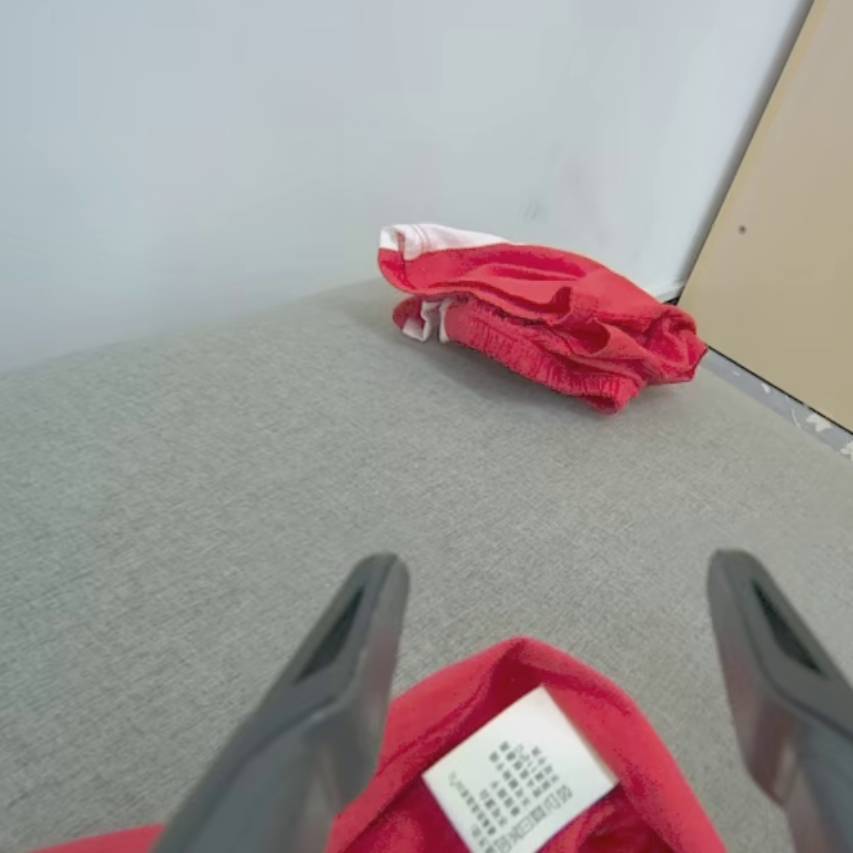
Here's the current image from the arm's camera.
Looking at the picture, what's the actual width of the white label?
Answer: 2.9 centimeters
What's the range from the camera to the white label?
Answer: 14.2 centimeters
